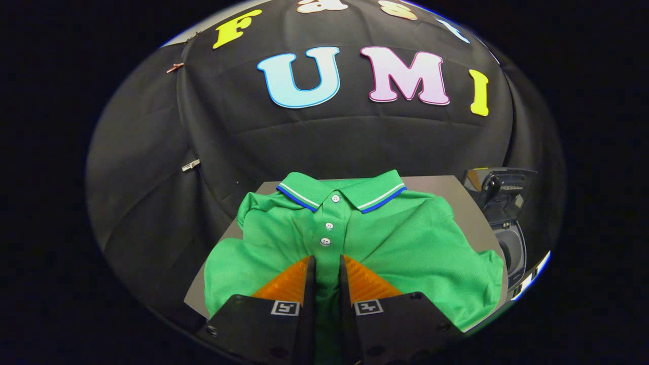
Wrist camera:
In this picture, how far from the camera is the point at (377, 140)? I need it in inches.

26

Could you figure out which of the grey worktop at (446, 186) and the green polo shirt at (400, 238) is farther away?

grey worktop

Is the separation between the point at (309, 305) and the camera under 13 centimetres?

yes

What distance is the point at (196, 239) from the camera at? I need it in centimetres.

64

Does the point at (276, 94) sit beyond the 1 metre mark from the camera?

no

